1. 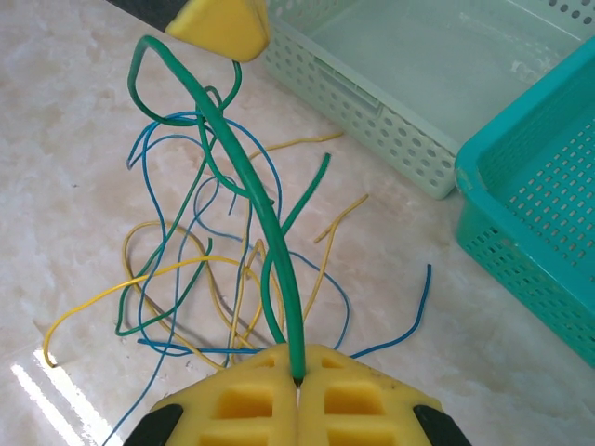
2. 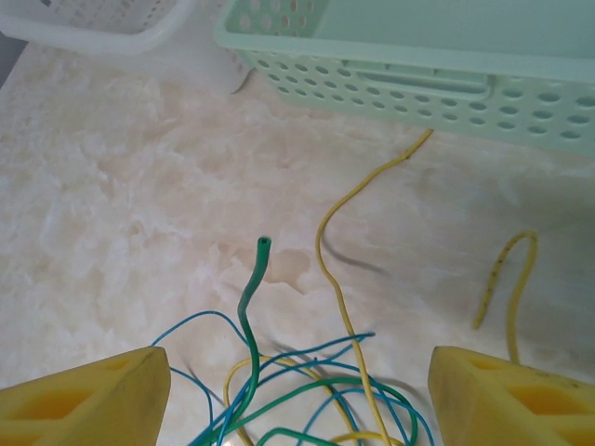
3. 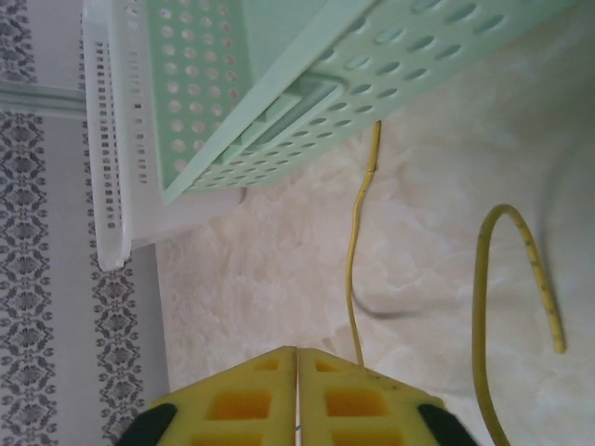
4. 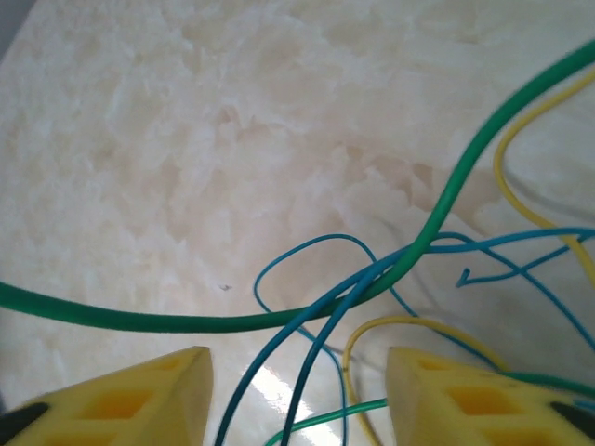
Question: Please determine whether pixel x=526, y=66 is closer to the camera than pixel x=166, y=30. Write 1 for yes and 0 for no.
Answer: 1

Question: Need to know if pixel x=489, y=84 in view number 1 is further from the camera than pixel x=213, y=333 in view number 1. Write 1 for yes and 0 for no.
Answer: 1

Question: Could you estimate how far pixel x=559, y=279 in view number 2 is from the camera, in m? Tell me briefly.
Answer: Estimated at 0.185 metres.

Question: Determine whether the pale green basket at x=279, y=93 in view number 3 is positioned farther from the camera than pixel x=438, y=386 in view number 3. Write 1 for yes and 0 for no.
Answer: 0

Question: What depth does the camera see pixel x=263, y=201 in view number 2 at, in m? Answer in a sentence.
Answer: It's about 0.271 metres away.

